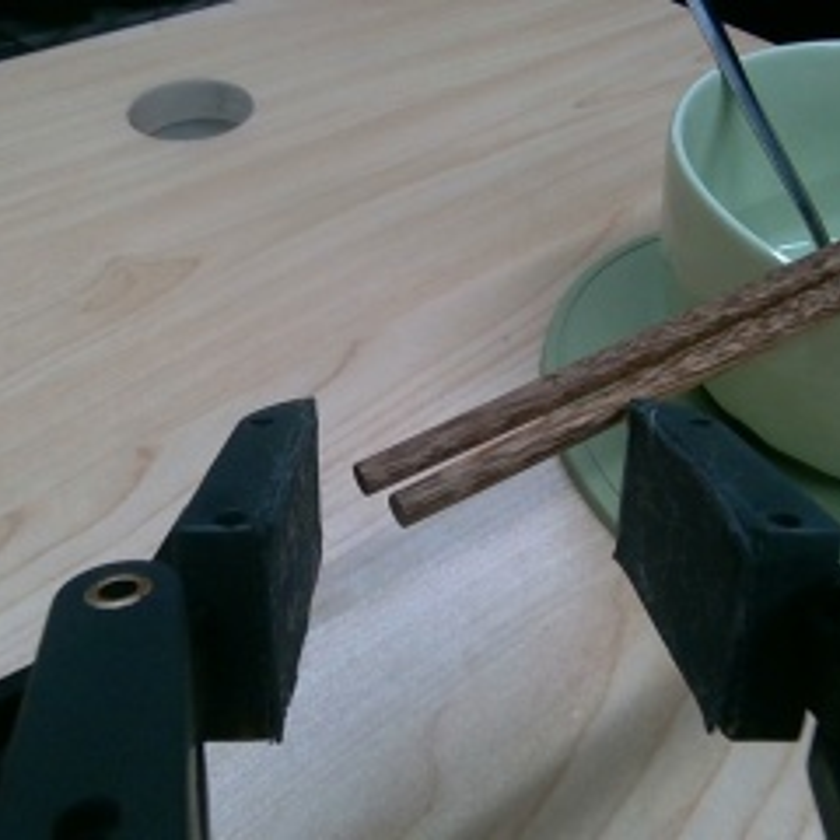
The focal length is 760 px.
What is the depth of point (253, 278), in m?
0.238
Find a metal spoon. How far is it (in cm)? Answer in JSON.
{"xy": [736, 85], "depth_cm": 18.2}
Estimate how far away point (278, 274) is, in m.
0.239
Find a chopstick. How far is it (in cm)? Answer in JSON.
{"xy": [782, 302], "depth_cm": 13.2}
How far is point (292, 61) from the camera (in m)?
0.334
